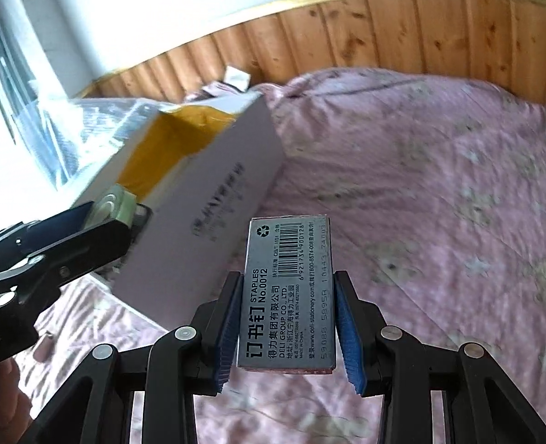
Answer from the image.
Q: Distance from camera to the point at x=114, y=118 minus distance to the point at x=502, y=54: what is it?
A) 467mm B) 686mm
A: A
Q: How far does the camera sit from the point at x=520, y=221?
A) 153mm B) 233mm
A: B
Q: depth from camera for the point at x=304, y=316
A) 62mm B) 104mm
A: B
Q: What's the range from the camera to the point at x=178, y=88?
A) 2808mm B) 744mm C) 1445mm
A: B
